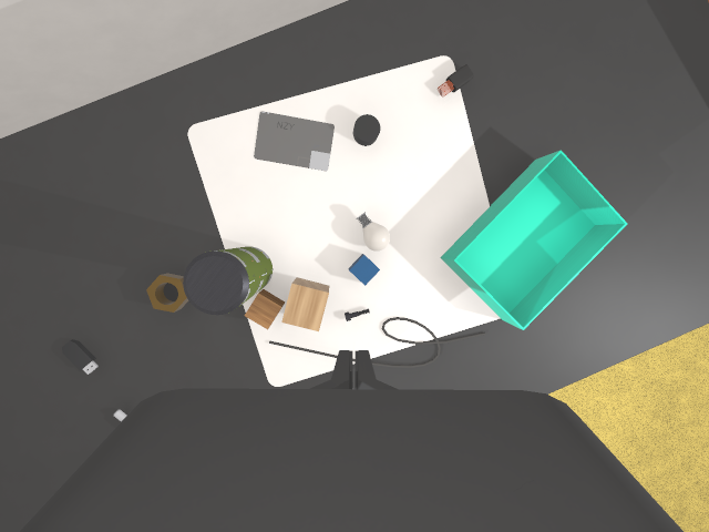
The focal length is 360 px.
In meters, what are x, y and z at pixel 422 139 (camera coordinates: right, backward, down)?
(0.080, -0.429, -0.150)

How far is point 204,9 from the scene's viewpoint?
0.70 m

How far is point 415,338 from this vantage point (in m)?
0.45

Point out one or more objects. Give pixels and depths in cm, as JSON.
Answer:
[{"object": "bulb", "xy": [373, 234], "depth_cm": 40.5}, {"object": "can", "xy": [226, 278], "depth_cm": 29.5}, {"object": "cube", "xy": [265, 308], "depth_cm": 40.3}, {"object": "bolt", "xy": [356, 314], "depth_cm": 43.3}, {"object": "block", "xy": [363, 269], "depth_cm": 41.1}, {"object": "cap", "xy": [366, 130], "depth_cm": 40.4}]

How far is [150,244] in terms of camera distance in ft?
1.37

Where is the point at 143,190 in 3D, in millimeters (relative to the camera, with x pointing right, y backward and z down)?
(-239, -413, -86)

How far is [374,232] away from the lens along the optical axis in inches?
15.95

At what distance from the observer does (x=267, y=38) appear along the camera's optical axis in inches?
16.08

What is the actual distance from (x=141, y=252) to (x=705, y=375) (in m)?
1.79

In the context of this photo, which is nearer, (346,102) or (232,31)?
(346,102)

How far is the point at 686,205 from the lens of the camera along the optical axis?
458mm

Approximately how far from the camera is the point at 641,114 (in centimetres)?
44.5

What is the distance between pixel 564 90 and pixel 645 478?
5.073 ft

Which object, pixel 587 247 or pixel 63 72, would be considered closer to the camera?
pixel 587 247

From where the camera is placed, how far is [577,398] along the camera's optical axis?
127.7 cm

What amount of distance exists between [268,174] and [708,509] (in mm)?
1967

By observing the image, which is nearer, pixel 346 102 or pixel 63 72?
pixel 346 102

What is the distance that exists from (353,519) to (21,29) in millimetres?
863
